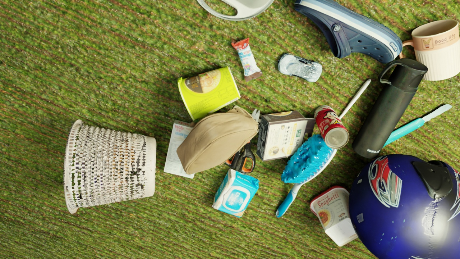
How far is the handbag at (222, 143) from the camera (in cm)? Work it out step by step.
Opposite edges: (183, 169), (252, 114)
Real span ≈ 20.1 cm
Span in pixels = √((252 − 183)² + (169 − 114)²) = 88 px
Focal length ≈ 330 px
Depth = focal length × real span ÷ span in pixels = 330 × 20.1 ÷ 88 = 75.4 cm
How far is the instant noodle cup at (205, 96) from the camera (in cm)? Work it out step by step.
Opposite edges: (183, 101), (235, 81)
Real span ≈ 13.0 cm
Span in pixels = √((235 − 183)² + (101 − 81)²) = 56 px
Depth = focal length × real span ÷ span in pixels = 330 × 13.0 ÷ 56 = 76.6 cm
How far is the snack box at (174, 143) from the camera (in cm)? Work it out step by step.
Opposite edges: (188, 123), (177, 175)
Real span ≈ 14.3 cm
Span in pixels = √((188 − 177)² + (175 − 123)²) = 53 px
Depth = focal length × real span ÷ span in pixels = 330 × 14.3 ÷ 53 = 89.0 cm
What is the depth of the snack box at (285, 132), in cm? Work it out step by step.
Opposite edges: (258, 134), (312, 134)
Real span ≈ 13.5 cm
Span in pixels = 312 − 258 = 54 px
Depth = focal length × real span ÷ span in pixels = 330 × 13.5 ÷ 54 = 82.5 cm
